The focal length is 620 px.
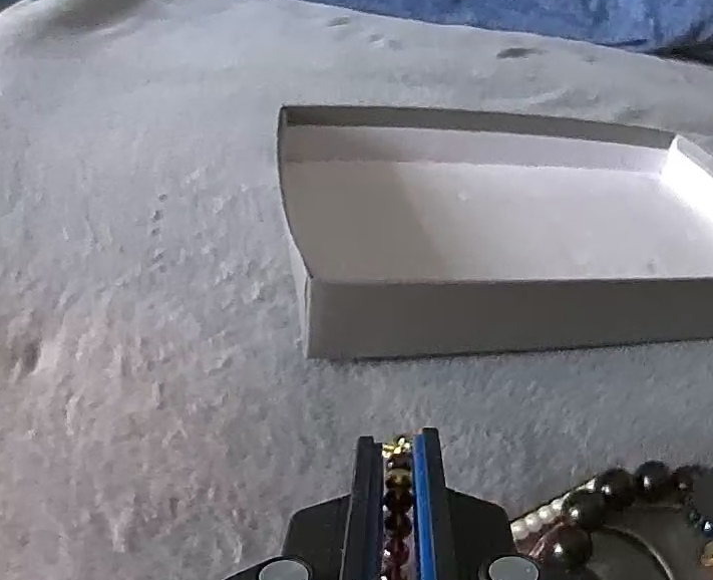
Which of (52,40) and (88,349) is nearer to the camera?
(88,349)

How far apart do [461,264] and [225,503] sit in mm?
168

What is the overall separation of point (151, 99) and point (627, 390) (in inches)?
16.05

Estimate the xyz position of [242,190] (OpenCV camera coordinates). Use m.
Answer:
(-0.065, -0.056, 0.344)

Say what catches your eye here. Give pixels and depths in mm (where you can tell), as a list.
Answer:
- dark red bead bracelet [397,543]
- black beads [623,487]: 180 mm
- empty grey shallow box [560,312]: 232 mm

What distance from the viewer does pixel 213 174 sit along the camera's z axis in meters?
0.358

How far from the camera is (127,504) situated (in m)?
0.171

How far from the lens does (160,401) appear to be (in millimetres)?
208

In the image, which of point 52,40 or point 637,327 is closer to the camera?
point 637,327

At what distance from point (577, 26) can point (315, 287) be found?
3.143ft

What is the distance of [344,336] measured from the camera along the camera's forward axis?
0.733ft

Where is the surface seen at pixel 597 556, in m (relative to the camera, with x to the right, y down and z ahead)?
(0.073, 0.082, 0.167)

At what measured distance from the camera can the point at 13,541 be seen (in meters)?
0.152

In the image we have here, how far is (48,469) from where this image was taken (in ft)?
0.579

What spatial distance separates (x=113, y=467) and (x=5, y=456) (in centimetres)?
4.0

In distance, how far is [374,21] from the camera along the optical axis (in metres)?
0.793

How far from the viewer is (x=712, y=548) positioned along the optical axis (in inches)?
6.57

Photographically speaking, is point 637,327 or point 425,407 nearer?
point 425,407
